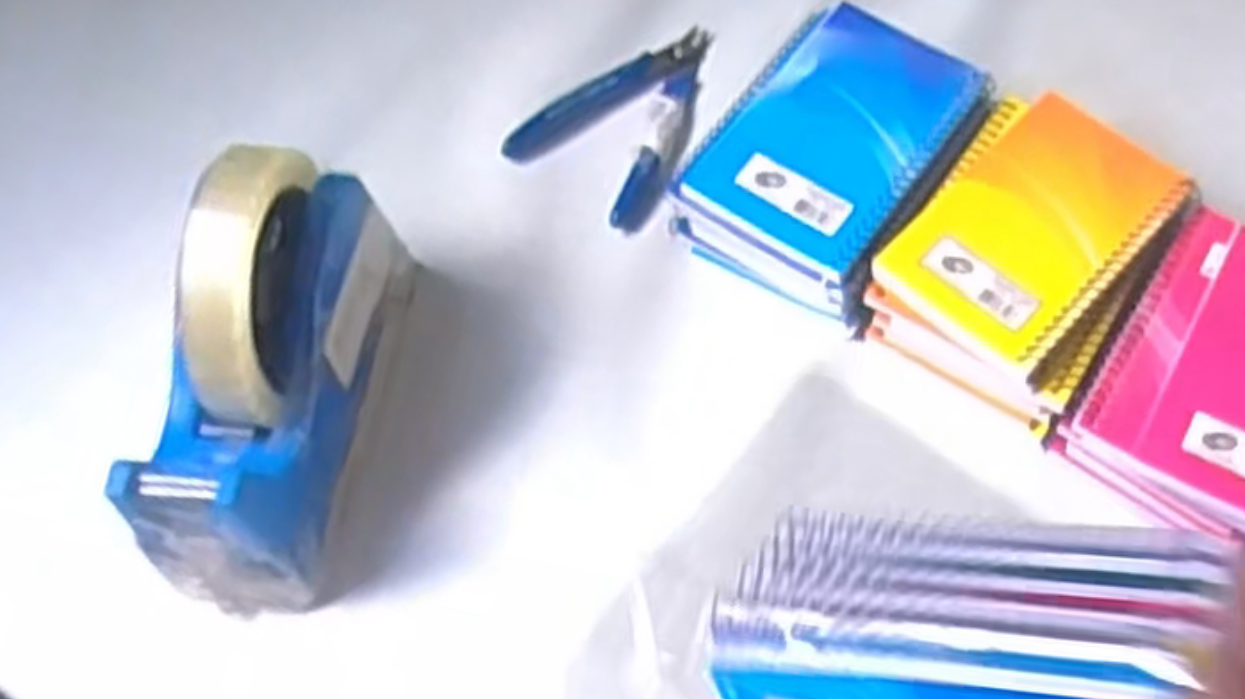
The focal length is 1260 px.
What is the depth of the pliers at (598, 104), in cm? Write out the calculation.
Opposite edges: (502, 156), (711, 36)
Actual size parallel to the image plane ≈ 11.4 cm
Size in the image = √((711 - 502)² + (156 - 36)²) = 241 px
Distance = focal length · actual size / size in the image = 1260 · 11.4 / 241 = 59.6 cm
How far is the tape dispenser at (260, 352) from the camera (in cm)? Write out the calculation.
Opposite edges: (321, 169), (193, 597)
Actual size parallel to the image plane ≈ 16.7 cm
Size in the image = √((321 - 193)² + (597 - 169)²) = 447 px
Distance = focal length · actual size / size in the image = 1260 · 16.7 / 447 = 47.1 cm
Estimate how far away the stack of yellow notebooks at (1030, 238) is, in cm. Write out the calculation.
Opposite edges: (1098, 120), (943, 378)
Actual size parallel to the image plane ≈ 13.3 cm
Size in the image = √((1098 - 943)² + (378 - 120)²) = 301 px
Distance = focal length · actual size / size in the image = 1260 · 13.3 / 301 = 55.7 cm
